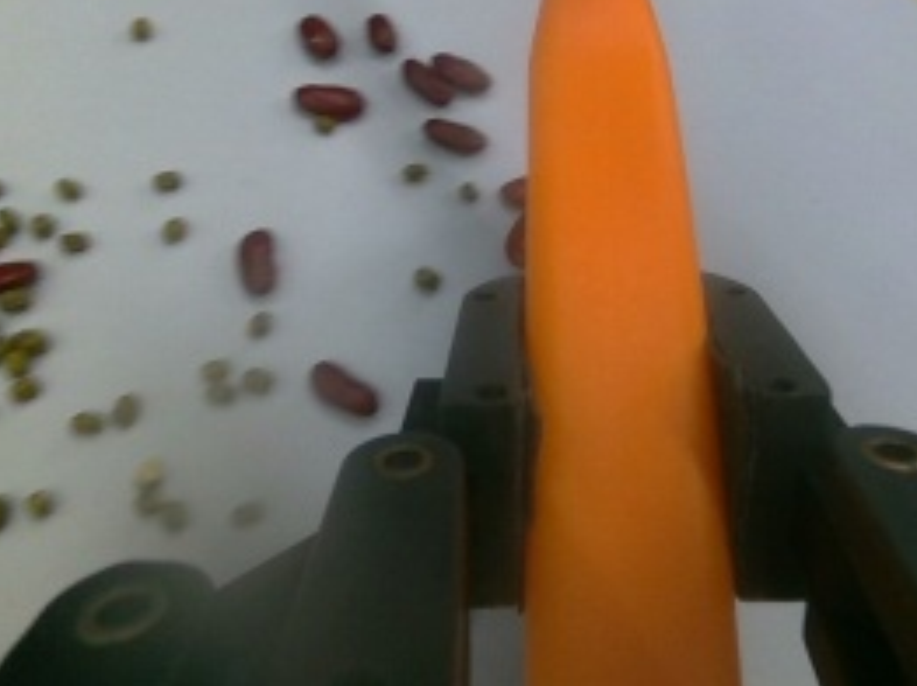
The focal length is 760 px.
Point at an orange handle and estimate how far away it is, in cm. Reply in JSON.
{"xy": [628, 596], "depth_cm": 7.5}
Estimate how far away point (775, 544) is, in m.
0.08
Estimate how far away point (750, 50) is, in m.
0.23
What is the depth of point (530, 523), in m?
0.08
